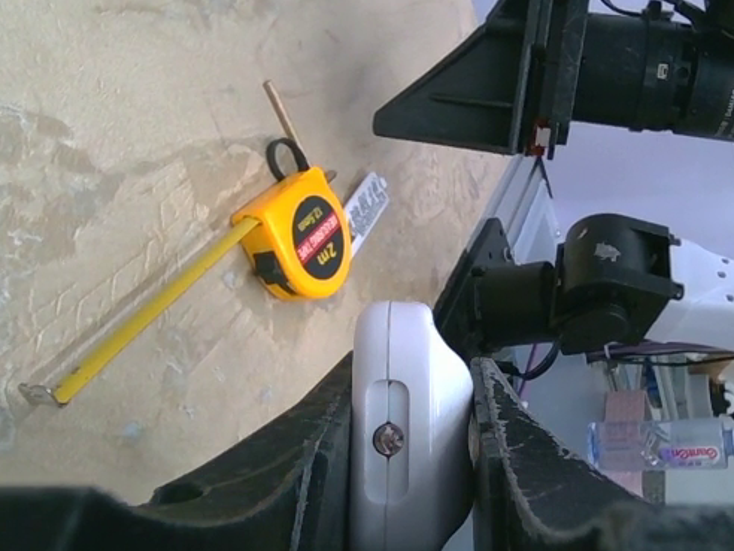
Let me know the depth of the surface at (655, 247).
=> Roughly 42.1 cm from the viewpoint.
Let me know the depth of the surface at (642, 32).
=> Roughly 29.6 cm from the viewpoint.
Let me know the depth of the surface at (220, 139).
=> Roughly 29.1 cm from the viewpoint.
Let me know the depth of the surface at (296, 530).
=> Roughly 7.2 cm from the viewpoint.
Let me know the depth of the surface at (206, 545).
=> Roughly 4.7 cm from the viewpoint.
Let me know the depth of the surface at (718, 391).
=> Roughly 130.2 cm from the viewpoint.
